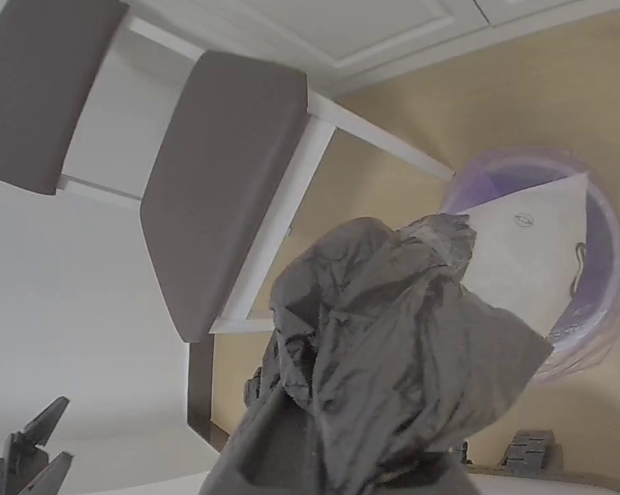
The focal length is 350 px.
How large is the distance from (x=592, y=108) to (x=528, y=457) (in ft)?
1.86

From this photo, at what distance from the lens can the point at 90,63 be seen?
0.50 meters

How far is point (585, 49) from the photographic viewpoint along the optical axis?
47.0 cm

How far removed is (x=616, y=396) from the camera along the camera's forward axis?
437 millimetres

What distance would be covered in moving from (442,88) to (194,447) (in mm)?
1217

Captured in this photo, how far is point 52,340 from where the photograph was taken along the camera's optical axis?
35.81 inches

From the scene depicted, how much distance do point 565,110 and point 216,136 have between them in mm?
600

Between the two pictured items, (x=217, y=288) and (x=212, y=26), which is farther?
(x=212, y=26)

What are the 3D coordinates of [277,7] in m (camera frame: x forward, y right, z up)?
(0.547, -0.065, 0.431)

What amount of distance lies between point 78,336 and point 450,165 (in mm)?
1099

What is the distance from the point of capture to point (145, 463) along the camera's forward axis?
90.4 cm

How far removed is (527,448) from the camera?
1.459 ft

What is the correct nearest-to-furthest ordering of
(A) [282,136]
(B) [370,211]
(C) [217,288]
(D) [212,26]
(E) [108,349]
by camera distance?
(A) [282,136], (C) [217,288], (D) [212,26], (B) [370,211], (E) [108,349]

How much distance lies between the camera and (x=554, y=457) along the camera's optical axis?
440 millimetres

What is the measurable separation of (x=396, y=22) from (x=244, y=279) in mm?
533

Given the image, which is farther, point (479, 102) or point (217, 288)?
point (479, 102)

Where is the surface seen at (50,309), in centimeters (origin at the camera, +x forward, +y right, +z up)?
(90.6, -73.5, -20.8)

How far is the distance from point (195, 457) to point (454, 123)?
1.13 meters

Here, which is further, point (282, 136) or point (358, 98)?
point (358, 98)

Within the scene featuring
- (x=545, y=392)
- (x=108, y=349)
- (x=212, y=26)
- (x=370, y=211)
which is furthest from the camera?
(x=108, y=349)

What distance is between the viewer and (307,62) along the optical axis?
29.00 inches

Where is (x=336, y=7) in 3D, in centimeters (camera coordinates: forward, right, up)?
(53.7, 4.4, 42.4)

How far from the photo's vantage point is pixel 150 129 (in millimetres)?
1086
